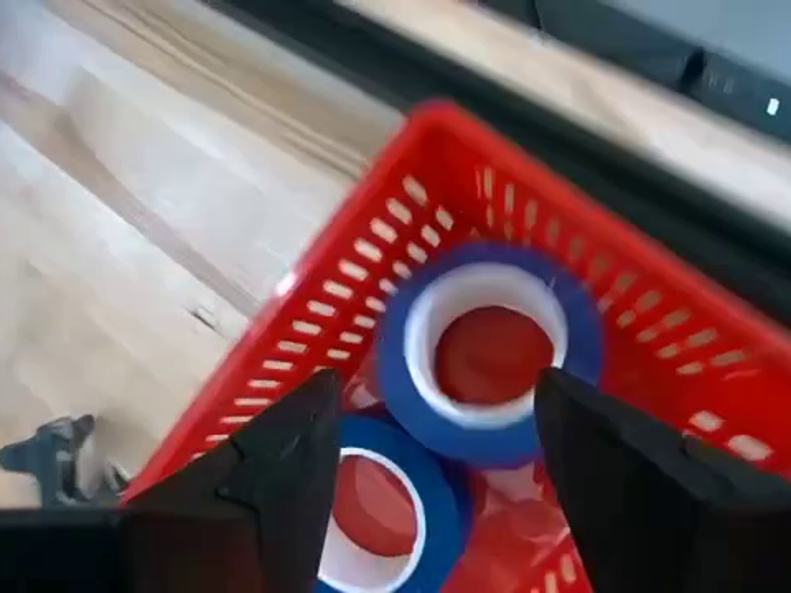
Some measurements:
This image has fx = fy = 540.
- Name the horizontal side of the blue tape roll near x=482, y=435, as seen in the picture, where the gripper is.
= left
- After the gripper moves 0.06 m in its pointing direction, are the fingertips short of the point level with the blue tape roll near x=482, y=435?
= no
